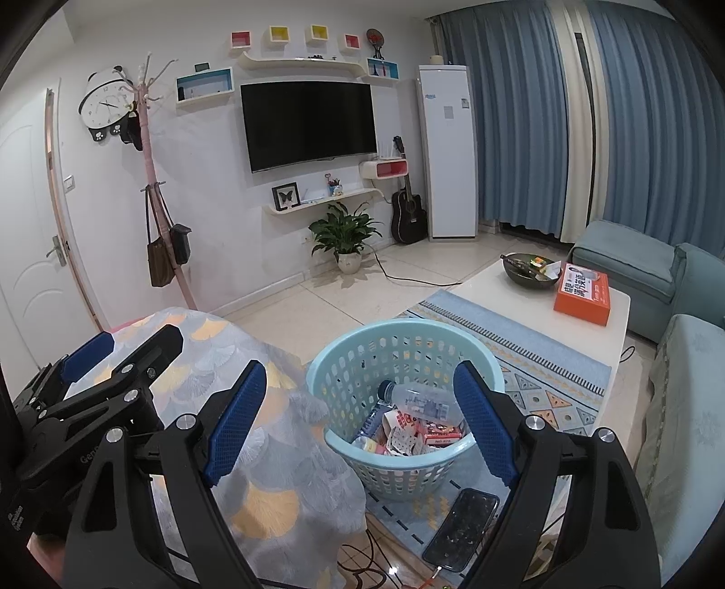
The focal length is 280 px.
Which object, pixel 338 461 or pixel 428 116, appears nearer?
pixel 338 461

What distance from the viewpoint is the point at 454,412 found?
0.40m

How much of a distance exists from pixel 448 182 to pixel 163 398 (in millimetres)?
2599

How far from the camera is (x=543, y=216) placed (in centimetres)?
214.5

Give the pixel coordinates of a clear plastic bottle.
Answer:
(421,399)

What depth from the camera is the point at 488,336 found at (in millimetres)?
775

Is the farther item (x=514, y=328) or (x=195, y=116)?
(x=195, y=116)

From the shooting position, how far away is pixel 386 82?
1989 mm

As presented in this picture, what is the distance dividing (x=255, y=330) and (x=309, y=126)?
144.8 cm

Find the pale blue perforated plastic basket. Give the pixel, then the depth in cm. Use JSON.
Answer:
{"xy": [344, 362], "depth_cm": 44.9}

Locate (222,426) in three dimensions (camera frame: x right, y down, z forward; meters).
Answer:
(-0.041, 0.039, 0.068)

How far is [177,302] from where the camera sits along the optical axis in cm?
158.6

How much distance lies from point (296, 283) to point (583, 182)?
259.8 centimetres

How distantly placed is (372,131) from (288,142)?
0.77 m

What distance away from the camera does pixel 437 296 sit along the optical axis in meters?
1.01

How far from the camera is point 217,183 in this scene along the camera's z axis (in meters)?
1.52

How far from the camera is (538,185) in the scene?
2.05 metres

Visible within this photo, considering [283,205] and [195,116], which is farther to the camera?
[283,205]

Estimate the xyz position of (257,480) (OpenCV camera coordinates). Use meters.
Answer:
(-0.081, 0.144, 0.171)
